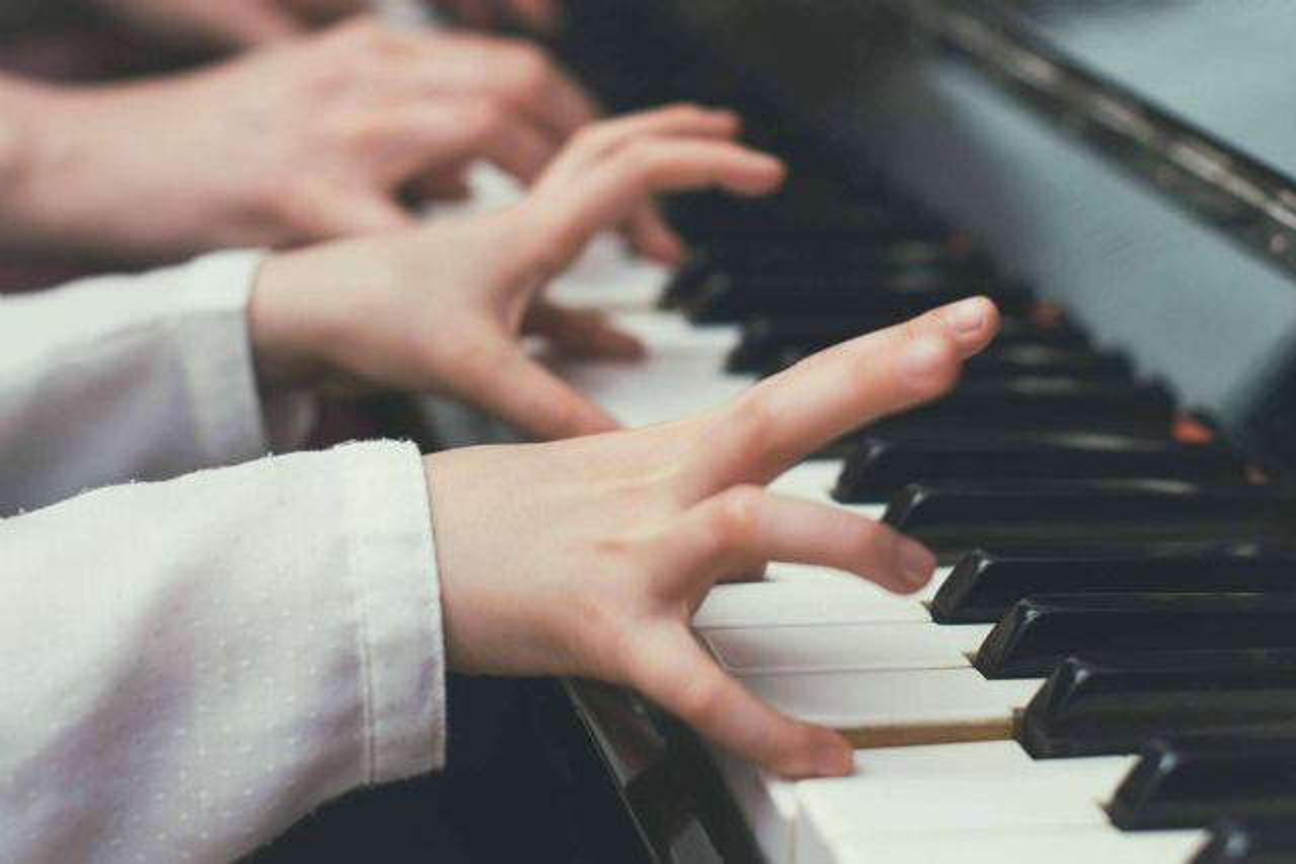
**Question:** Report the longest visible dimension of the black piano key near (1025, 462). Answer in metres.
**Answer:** 0.087 metres

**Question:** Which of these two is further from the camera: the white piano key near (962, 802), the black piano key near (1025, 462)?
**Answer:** The black piano key

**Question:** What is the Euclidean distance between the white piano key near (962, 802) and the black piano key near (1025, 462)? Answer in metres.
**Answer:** 0.153 metres

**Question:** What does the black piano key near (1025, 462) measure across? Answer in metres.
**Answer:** 0.009 metres

